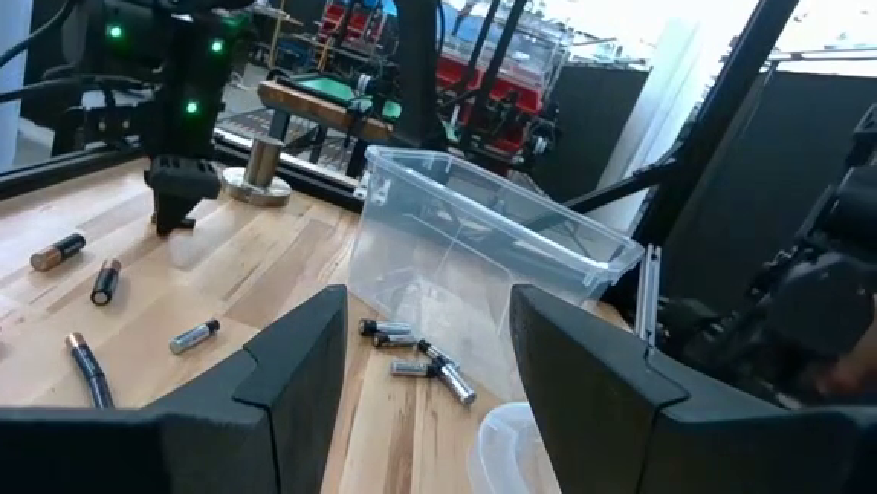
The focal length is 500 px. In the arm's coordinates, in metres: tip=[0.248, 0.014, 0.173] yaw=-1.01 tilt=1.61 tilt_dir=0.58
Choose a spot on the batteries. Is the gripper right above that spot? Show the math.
Batteries: at (193, 335)
Where the gripper would land: below the picture
Error right in the picture ~ -0.107 m
Error up in the picture ~ 0.223 m
Picture right, in the arm's axes = (cos(yaw), sin(yaw)) = (cos(-1.01), sin(-1.01)) = (0.532, -0.847)
Picture up, in the arm's axes = (-sin(yaw), cos(yaw)) = (0.847, 0.532)
Move = error right * picture right + error up * picture up = -0.107 * (0.532, -0.847) + 0.223 * (0.847, 0.532) = (0.132, 0.209) m
Goal = tip + move = (0.248, 0.014) + (0.132, 0.209) = (0.380, 0.223) m
Distance to move = sqrt(0.132**2 + 0.209**2) = 0.247 m
Lined up (within 0.02 m)? 0.247 >= 0.02, so no
